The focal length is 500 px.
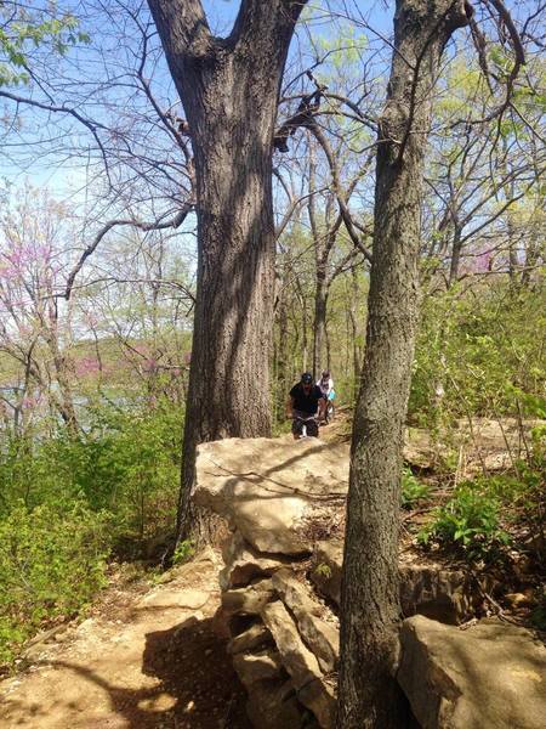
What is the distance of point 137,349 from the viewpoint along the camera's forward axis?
1723 centimetres

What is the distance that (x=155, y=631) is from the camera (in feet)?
13.5

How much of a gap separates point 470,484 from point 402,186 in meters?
1.74

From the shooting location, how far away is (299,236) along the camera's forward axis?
56.1 ft

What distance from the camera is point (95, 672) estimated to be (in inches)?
149

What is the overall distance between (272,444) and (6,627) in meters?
2.68

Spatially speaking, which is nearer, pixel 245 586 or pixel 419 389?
pixel 245 586

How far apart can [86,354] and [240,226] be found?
1337 cm

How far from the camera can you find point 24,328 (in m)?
13.9

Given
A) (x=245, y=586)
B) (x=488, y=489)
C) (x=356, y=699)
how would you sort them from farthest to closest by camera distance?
(x=245, y=586), (x=488, y=489), (x=356, y=699)

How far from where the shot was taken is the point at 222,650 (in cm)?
374

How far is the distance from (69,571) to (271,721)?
2.79 metres

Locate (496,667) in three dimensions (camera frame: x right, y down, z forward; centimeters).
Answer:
(80, 109, 179)

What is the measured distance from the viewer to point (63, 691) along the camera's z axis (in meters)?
3.61

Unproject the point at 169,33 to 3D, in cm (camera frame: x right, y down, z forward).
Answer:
(-98, -313, 473)

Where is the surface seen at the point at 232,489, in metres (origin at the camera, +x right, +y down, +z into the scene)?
(-0.29, 0.88, 3.53)

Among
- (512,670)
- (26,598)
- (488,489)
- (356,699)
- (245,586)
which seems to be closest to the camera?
(512,670)

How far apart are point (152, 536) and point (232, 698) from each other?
2.85 metres

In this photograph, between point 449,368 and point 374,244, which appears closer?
point 374,244

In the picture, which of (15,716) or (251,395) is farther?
(251,395)

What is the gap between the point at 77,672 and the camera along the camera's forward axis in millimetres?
3795

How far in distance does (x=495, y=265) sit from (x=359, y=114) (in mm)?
9826

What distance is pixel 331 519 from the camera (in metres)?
3.40
